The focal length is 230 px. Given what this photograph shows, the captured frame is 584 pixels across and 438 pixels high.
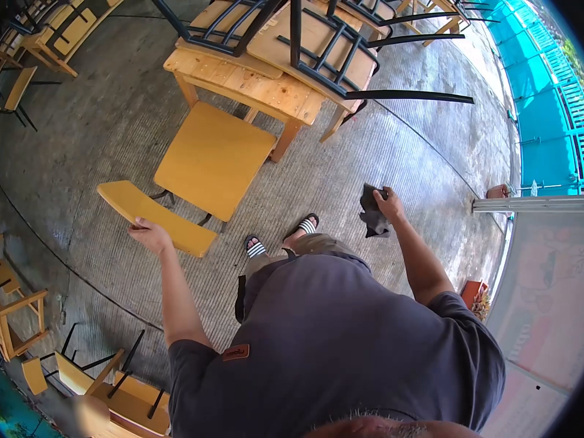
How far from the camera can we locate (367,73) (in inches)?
28.16

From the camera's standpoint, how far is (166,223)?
0.60m

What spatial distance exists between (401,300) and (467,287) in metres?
2.27

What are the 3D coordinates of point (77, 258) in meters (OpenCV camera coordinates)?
(-1.602, 0.303, 1.086)

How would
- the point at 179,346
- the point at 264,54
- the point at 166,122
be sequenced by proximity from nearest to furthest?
the point at 179,346 → the point at 264,54 → the point at 166,122

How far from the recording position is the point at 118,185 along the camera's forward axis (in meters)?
0.53

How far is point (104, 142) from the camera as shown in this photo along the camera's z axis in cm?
110.8

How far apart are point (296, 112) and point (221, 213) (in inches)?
19.96

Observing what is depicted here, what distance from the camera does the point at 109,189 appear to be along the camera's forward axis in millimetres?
486

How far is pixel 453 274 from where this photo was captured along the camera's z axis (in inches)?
67.51

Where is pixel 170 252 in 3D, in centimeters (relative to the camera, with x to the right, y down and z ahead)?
(-29.9, 8.4, 49.4)

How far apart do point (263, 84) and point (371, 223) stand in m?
0.58

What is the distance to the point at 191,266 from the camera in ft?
4.27

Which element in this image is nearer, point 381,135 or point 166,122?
point 166,122

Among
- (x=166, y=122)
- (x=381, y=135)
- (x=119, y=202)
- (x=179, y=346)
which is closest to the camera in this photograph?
(x=179, y=346)

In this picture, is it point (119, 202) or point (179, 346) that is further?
point (119, 202)

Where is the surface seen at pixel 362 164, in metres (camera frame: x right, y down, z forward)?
(0.499, -0.379, 1.483)

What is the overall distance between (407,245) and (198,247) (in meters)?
0.55

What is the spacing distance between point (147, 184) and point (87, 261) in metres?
0.80

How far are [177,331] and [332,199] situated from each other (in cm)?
123.1

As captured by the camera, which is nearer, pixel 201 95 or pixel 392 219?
pixel 392 219

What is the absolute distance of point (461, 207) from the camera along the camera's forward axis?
1.70 meters

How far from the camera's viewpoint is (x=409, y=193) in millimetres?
1580
